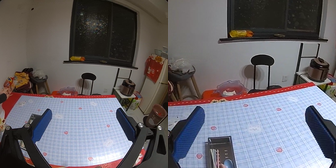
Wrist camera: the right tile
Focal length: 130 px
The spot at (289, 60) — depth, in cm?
The estimated depth of the spot at (289, 60) from the camera is 162.9cm.

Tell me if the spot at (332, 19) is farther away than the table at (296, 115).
yes

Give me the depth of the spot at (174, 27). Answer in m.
From the lens, the spot at (174, 27) is about 1.023m away.

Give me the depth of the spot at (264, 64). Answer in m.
The distance between the lens and the spot at (264, 64) is 1.320m.

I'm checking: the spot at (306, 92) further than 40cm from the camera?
yes

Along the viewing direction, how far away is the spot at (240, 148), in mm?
The depth of the spot at (240, 148) is 465mm.

